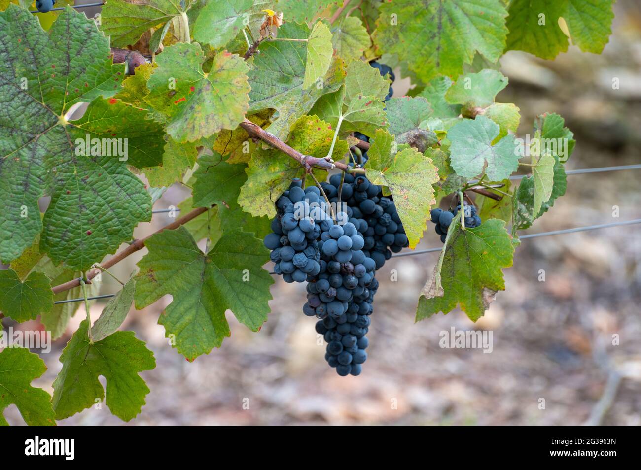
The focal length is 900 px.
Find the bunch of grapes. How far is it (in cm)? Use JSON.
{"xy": [326, 271], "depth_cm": 73.9}
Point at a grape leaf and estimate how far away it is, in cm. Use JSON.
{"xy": [204, 286], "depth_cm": 79.2}
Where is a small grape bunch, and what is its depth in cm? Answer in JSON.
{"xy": [450, 215], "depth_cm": 81.2}
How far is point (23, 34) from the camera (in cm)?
68.3
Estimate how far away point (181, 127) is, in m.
0.67
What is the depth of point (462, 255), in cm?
79.8
